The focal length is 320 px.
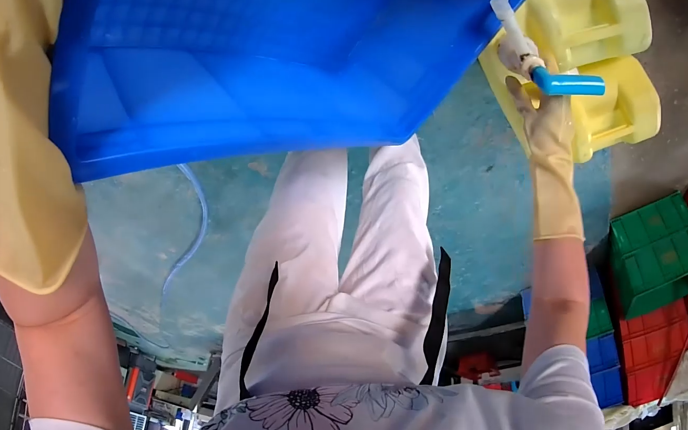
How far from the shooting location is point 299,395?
0.238m

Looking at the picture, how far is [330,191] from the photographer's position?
0.626m

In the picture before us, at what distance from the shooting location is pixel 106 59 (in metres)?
0.202

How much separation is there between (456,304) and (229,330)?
173.6 cm

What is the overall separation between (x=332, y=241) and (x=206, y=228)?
1.046m

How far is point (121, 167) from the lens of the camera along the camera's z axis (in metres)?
0.160

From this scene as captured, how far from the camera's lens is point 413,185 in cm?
56.9

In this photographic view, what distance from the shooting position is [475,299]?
5.914ft

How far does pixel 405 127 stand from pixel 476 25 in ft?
0.647

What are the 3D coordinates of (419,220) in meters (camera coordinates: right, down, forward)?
(0.128, 0.009, 0.537)

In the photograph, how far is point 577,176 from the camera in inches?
38.91

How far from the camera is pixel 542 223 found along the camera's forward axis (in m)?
0.362

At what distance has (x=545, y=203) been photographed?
0.368m

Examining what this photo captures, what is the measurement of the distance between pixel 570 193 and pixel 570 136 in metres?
0.082

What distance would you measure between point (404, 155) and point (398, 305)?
30.9 centimetres

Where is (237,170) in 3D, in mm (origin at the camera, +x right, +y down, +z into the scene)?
(-386, -168, 1137)

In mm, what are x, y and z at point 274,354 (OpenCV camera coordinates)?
(-82, 168, 360)
